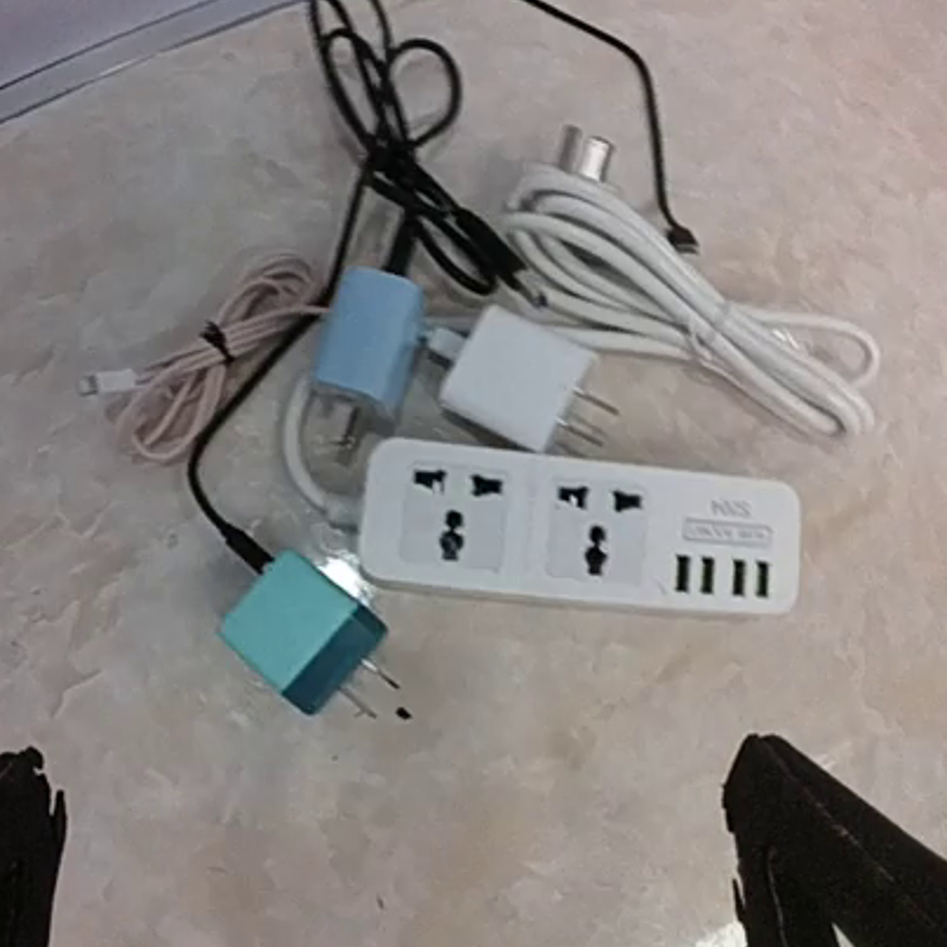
Q: If you walked around to the far side and faced the camera, would the white power strip be on your left or right relative to the teal adapter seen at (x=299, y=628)?
A: left
Q: Suppose a detector swapped the horizontal pixel positions of the teal adapter and the white power strip, with x growing rightward. Would the x-value it gives the white power strip be too large or too small?
A: too small
